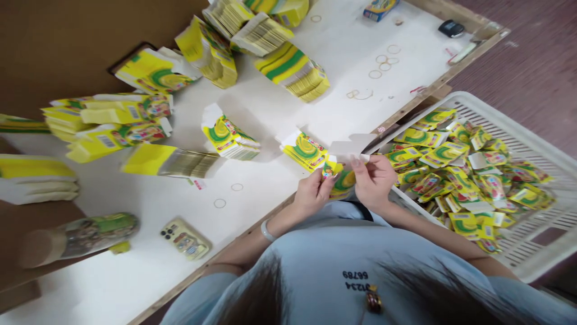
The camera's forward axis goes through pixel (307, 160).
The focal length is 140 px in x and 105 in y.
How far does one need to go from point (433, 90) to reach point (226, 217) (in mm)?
703

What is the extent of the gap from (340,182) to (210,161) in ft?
1.200

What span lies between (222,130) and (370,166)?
0.344 meters

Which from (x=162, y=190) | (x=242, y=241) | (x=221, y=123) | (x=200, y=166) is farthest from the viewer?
(x=162, y=190)

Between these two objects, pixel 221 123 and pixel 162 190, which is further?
pixel 162 190

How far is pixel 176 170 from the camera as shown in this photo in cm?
36.8

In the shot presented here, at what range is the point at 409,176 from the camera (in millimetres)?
436

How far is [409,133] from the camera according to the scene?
45.5 centimetres

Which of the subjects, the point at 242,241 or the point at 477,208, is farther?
the point at 477,208

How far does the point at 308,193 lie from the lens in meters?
0.228

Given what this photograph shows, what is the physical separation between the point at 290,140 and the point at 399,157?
34.3cm

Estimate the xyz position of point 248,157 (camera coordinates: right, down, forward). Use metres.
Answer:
(-0.157, -0.012, 0.380)

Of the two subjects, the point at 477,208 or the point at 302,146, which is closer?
the point at 302,146

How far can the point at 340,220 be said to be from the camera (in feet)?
1.088

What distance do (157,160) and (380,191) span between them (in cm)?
50.4

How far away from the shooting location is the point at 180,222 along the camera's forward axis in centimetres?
40.9

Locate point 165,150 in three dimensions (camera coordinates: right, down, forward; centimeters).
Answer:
(-35.3, -3.5, 35.4)

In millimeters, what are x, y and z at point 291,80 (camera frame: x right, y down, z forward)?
(-41, -264, 356)

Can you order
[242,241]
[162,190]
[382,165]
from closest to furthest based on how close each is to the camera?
[382,165] < [242,241] < [162,190]

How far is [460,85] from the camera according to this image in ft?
3.128

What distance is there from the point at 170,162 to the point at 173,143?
11.5 cm

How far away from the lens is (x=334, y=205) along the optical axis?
368 mm

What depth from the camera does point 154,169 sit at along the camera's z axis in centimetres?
35.6
